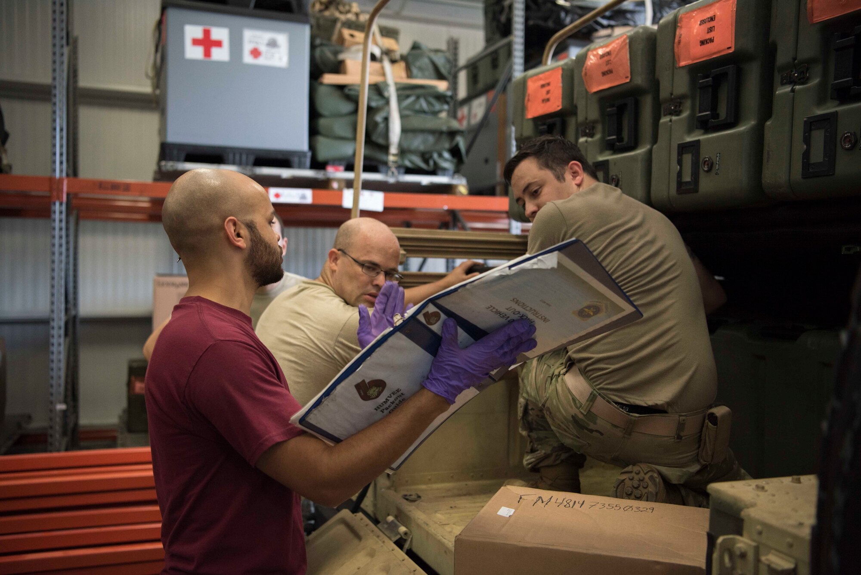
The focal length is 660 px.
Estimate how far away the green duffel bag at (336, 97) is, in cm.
502.3
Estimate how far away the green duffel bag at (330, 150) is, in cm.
503.5
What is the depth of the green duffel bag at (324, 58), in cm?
509.4
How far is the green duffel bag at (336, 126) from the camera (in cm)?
504.3
